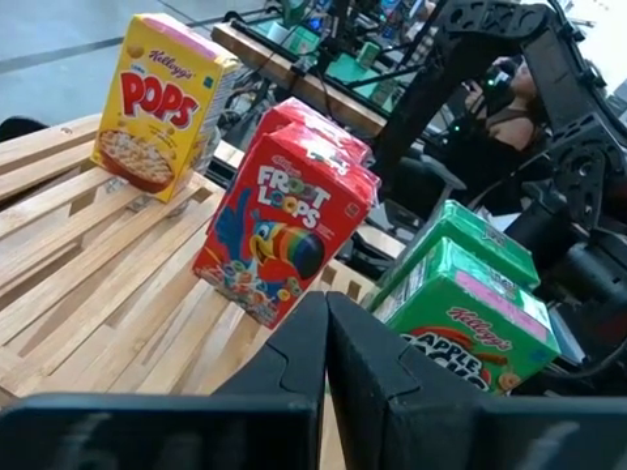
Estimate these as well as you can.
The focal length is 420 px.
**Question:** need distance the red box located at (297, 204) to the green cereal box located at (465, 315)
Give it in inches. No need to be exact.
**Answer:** The green cereal box located at (465, 315) lies at a distance from the red box located at (297, 204) of about 4 in.

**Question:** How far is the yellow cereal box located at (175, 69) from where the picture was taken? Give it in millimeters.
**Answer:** The yellow cereal box located at (175, 69) lies at roughly 293 mm from the camera.

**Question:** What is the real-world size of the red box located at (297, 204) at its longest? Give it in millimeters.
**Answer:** The physical length of the red box located at (297, 204) comes to roughly 126 mm.

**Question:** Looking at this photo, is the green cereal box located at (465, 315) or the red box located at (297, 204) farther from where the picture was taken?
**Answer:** Of the green cereal box located at (465, 315) and the red box located at (297, 204), the one farther from the camera is the red box.

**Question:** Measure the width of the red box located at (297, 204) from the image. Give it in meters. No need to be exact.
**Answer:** A grasp on the red box located at (297, 204) requires a jaw opening of about 0.07 m.

